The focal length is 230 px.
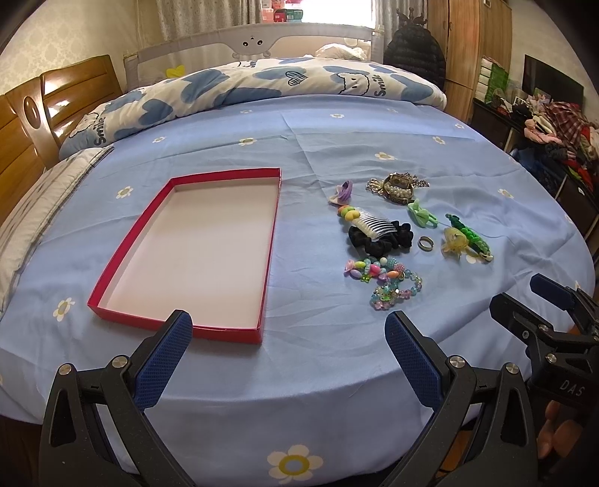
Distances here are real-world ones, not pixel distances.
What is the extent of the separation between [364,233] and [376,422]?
207mm

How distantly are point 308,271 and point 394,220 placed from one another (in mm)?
158

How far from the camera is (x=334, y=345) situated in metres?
0.19

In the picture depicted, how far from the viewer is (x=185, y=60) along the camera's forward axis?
1.11 metres

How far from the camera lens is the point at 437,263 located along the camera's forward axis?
0.813 ft

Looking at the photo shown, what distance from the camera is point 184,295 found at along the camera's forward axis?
233 mm

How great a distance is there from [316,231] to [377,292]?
0.387 ft

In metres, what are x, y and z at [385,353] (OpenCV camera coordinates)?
(0.084, 0.093, 0.173)

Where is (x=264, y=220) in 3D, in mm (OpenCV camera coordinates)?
(-34, -36, 318)

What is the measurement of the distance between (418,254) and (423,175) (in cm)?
24.7

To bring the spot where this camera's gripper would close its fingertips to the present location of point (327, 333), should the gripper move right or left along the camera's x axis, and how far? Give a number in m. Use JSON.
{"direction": "right", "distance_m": 0.035}

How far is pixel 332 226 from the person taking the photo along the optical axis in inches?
12.00

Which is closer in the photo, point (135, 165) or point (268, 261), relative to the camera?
point (268, 261)

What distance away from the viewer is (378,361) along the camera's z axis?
16.8cm

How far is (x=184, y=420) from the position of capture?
137 millimetres

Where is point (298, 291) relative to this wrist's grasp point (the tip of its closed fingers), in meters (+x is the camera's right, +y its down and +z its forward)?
(0.010, 0.011, 0.103)

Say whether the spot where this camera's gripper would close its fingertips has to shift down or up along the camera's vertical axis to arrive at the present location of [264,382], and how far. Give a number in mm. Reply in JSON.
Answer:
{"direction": "down", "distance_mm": 76}

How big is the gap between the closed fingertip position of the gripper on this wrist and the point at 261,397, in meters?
0.09

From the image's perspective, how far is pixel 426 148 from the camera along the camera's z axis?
0.51 metres

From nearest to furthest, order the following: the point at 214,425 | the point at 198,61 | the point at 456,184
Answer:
the point at 214,425 → the point at 456,184 → the point at 198,61

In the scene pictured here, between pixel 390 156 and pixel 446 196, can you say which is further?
pixel 390 156

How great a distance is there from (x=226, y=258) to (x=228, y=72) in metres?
0.94

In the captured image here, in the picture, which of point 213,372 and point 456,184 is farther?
point 456,184

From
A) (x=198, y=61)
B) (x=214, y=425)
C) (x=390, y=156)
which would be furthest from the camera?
(x=198, y=61)

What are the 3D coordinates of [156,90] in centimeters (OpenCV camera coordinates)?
(-57.4, -67.5, 71.0)

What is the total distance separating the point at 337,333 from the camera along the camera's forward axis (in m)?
0.20

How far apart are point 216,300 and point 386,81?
1149mm
